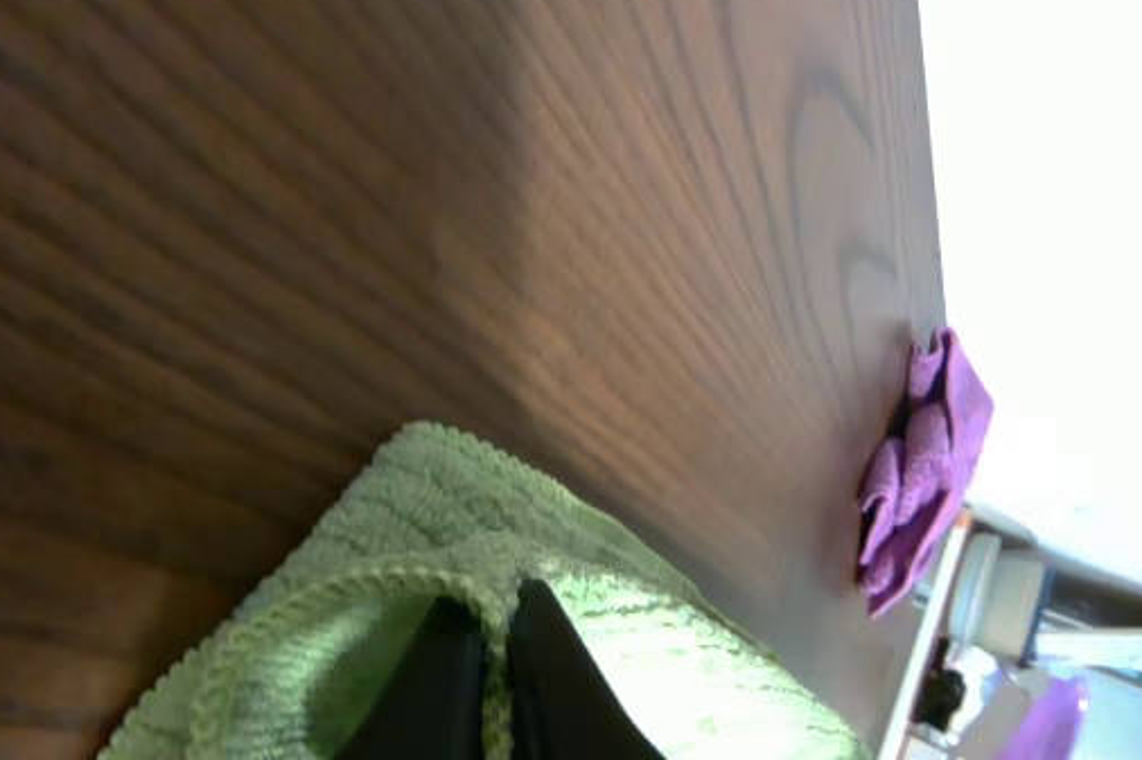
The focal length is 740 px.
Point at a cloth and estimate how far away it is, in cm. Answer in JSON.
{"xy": [926, 456], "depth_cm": 44.0}
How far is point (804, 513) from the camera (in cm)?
35.8
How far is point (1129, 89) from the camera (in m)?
0.34
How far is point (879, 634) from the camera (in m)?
0.68
